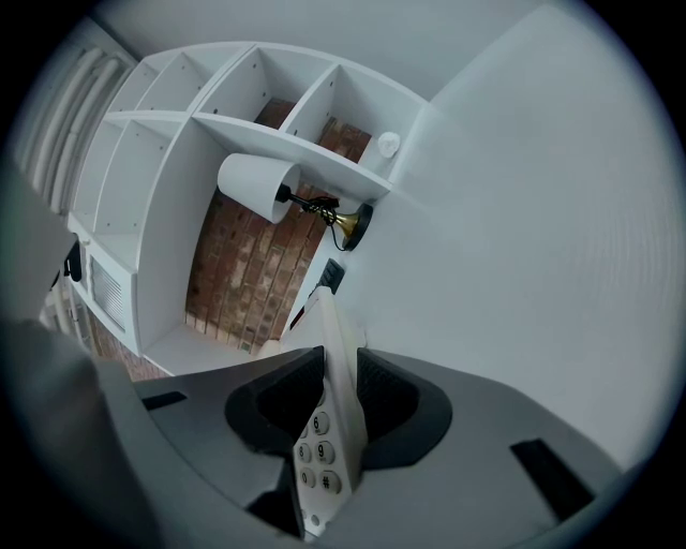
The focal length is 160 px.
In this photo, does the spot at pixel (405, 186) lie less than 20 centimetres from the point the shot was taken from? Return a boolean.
False
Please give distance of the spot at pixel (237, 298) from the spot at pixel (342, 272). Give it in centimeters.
Roughly 50.4 centimetres
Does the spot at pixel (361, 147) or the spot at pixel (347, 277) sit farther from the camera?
The spot at pixel (361, 147)
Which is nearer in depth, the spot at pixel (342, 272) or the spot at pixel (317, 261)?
The spot at pixel (342, 272)
